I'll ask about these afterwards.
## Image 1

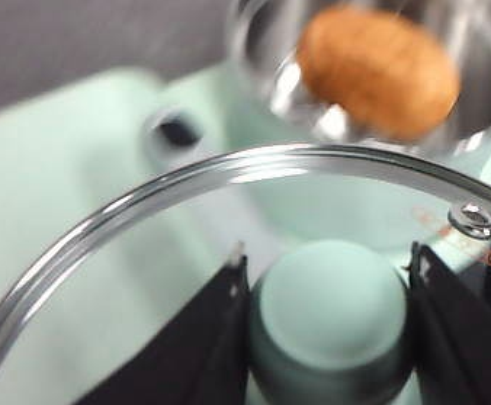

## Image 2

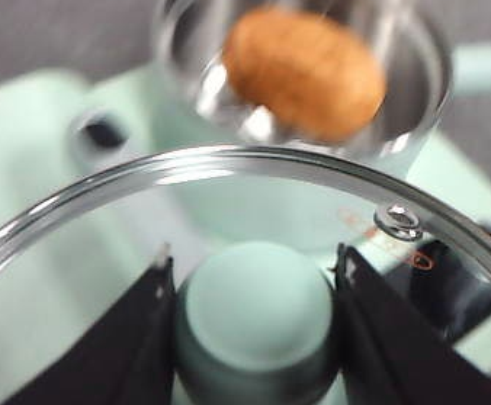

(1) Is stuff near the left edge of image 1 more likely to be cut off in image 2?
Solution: yes
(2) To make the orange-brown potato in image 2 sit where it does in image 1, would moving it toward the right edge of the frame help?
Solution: yes
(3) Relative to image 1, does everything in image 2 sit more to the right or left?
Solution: left
